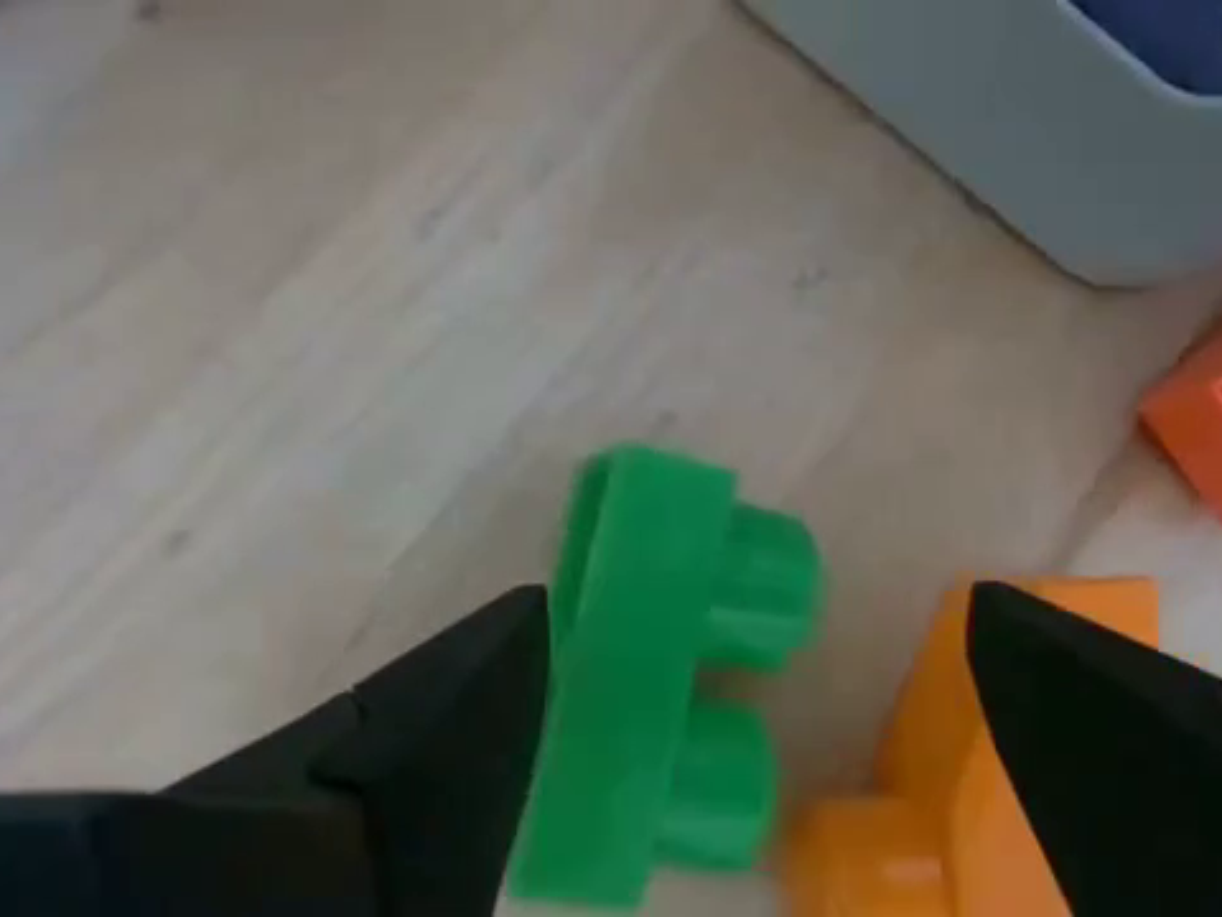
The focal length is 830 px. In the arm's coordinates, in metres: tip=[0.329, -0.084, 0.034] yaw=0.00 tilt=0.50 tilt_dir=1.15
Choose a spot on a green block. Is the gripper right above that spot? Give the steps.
Green block: at (670, 666)
Spot straight below the gripper: (726, 604)
Offset right in the picture ≈ -0.009 m
Offset up in the picture ≈ -0.008 m
Picture right, in the arm's axes = (cos(yaw), sin(yaw)) = (cos(0.00), sin(0.00)) = (1.000, 0.000)
Picture up, in the arm's axes = (-sin(yaw), cos(yaw)) = (0.000, 1.000)
Move = offset right × picture right + offset up × picture up = -0.009 × (1.000, 0.000) + (-0.008) × (0.000, 1.000) = (-0.009, -0.008) m
Goal = tip + move = (0.329, -0.084) + (-0.009, -0.008) = (0.320, -0.092) m
Length of the move = √((-0.009)² + (-0.008)²) = 0.012 m
Lined up (within 0.02 m)? 0.012 < 0.02, so yes
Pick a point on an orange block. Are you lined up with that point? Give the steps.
Orange block: at (973, 762)
Spot straight below the gripper: (726, 604)
Offset right in the picture ≈ 0.038 m
Offset up in the picture ≈ -0.024 m
Picture right, in the arm's axes = (cos(yaw), sin(yaw)) = (cos(0.00), sin(0.00)) = (1.000, 0.000)
Picture up, in the arm's axes = (-sin(yaw), cos(yaw)) = (0.000, 1.000)
Move = offset right × picture right + offset up × picture up = 0.038 × (1.000, 0.000) + (-0.024) × (0.000, 1.000) = (0.038, -0.024) m
Goal = tip + move = (0.329, -0.084) + (0.038, -0.024) = (0.367, -0.108) m
Length of the move = √(0.038² + (-0.024)²) = 0.045 m
Lined up (within 0.02 m)? 0.045 ≥ 0.02, so no
